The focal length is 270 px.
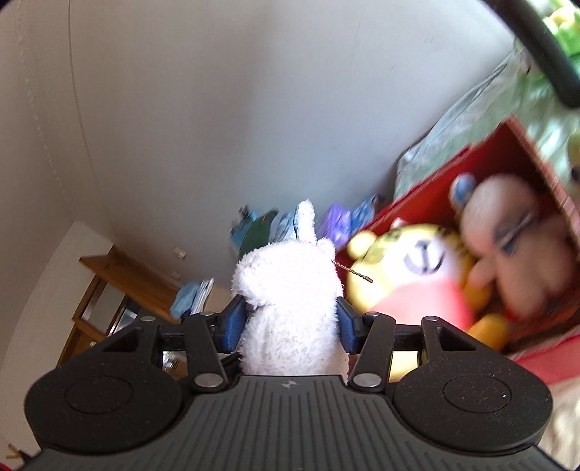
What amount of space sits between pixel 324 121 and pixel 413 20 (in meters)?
0.343

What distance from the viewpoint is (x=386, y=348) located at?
0.230ft

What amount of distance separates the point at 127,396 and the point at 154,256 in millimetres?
2160

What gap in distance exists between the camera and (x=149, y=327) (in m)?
0.078

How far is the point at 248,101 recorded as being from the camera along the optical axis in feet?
2.146

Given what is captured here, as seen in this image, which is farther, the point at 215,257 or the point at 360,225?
the point at 215,257

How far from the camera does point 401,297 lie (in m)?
0.206

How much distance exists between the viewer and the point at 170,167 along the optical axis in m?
0.984

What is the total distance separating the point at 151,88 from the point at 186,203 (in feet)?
1.875

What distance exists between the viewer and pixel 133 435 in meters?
0.035

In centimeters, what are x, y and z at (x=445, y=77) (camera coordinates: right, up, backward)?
(32.5, 33.3, -42.6)

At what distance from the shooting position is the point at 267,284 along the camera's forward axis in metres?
0.119

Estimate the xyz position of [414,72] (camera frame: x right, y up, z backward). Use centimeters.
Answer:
(26.1, 34.4, -45.0)

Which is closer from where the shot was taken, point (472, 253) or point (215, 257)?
point (472, 253)

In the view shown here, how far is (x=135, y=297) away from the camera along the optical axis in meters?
1.638

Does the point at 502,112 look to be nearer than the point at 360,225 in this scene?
Yes

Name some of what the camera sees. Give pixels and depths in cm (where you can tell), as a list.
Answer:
- beige plush (515, 250): 15.0 cm
- small white plush (290, 308): 11.4 cm
- yellow tiger-face plush (410, 268): 21.5 cm
- bead chain (353, 270)

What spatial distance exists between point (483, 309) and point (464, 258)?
1.94 inches
